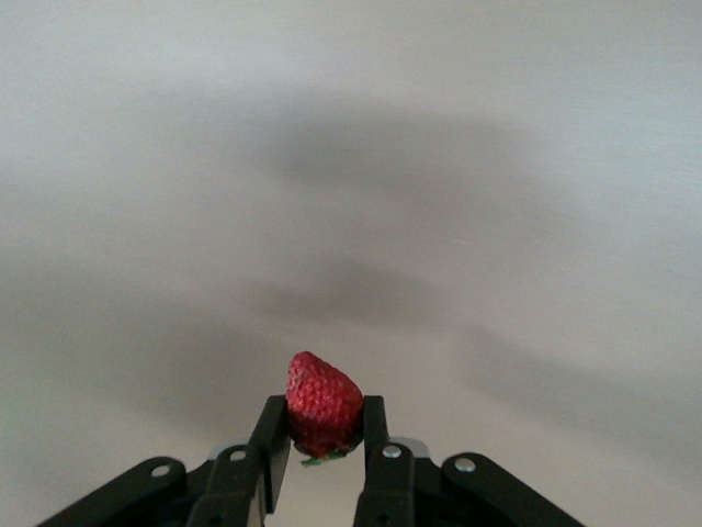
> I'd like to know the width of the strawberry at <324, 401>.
2.6 centimeters.
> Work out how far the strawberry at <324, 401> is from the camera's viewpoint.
14.0 centimeters.
